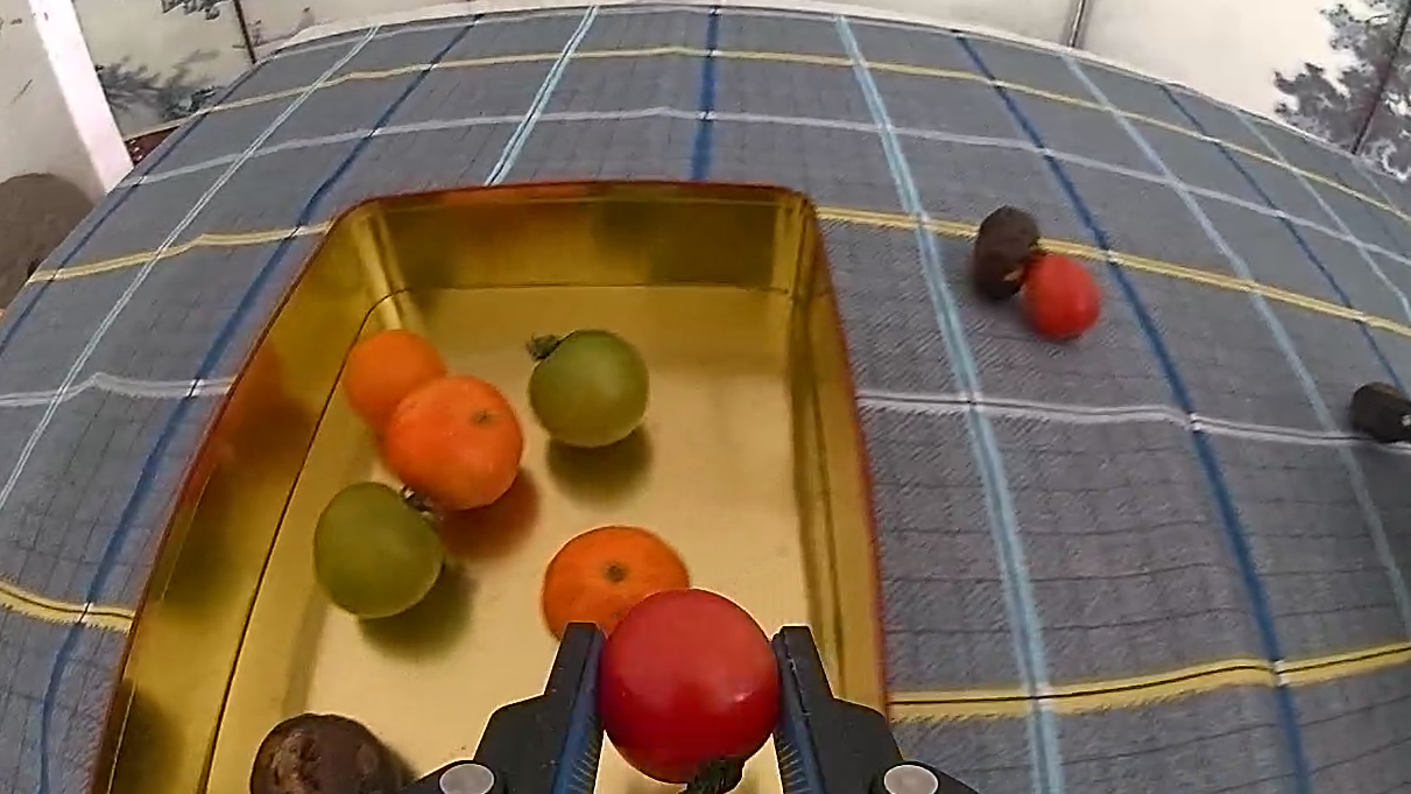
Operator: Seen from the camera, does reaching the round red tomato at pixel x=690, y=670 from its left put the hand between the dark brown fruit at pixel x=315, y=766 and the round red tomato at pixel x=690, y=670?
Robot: yes
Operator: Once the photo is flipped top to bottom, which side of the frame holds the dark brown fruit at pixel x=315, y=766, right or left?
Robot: left
